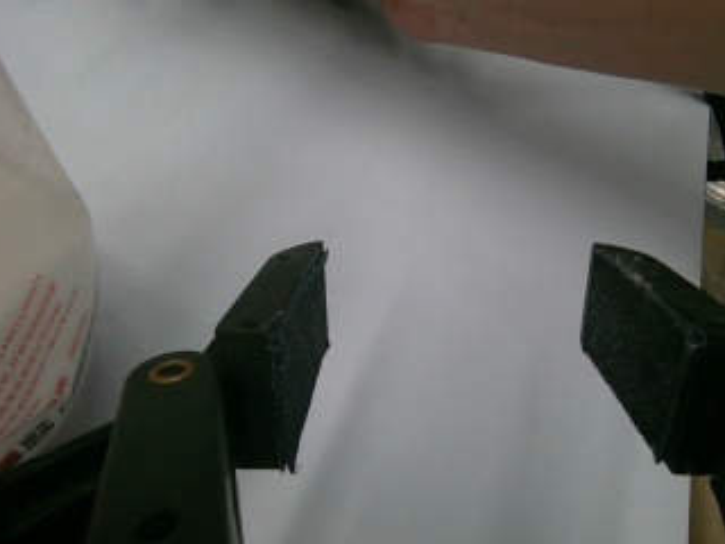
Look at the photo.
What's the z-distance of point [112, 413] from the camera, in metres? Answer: It's 0.165m away.
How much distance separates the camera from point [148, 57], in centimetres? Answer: I'd say 23.2cm.
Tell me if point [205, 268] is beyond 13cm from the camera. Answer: Yes
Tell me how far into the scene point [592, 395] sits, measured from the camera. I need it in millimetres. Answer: I'd say 196mm.
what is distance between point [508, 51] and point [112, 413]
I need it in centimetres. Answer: The distance is about 21.8cm.
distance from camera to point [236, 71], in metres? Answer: About 0.238m from the camera.
